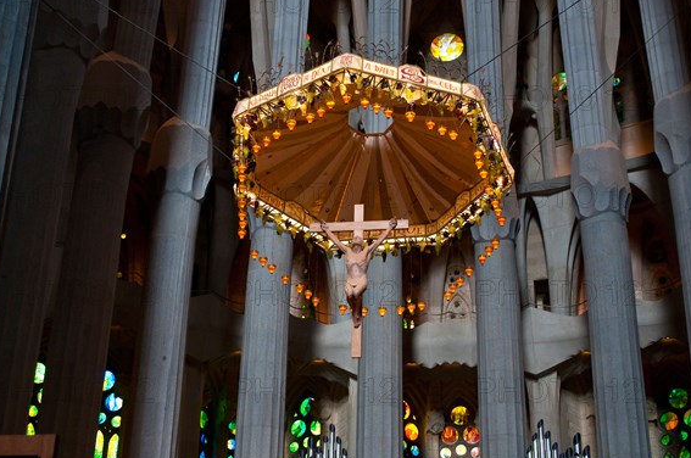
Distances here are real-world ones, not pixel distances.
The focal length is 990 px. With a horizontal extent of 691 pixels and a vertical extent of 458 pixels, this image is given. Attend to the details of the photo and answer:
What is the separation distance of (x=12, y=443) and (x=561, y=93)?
18667 millimetres

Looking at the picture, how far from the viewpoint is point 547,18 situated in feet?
71.2

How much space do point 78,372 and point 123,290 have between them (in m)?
5.27

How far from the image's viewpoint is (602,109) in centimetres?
1738

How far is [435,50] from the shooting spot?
24.1 metres

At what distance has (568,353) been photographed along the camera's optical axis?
18.8m

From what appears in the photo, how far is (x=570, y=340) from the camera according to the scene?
1889 cm

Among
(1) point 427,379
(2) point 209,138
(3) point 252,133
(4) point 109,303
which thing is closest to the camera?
(3) point 252,133

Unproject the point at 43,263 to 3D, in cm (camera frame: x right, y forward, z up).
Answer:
(-331, 1088, -38)

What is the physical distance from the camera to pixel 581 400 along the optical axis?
20.2 meters

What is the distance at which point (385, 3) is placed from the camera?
1854cm

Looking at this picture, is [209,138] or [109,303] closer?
[109,303]

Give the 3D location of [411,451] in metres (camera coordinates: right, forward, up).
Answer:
(1.42, 21.42, -4.80)

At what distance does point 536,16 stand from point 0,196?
52.8ft

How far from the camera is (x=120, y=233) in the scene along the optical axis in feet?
47.0

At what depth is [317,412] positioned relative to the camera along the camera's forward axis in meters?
21.2

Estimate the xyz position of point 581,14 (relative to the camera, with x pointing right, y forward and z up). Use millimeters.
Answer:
(4301, 18019, 3913)

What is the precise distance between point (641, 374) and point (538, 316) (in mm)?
3847

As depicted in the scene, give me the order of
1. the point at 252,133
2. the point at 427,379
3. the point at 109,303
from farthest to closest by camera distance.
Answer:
the point at 427,379 → the point at 109,303 → the point at 252,133

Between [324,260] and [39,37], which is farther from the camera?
[324,260]

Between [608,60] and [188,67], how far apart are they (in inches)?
295

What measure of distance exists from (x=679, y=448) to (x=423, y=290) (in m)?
6.29
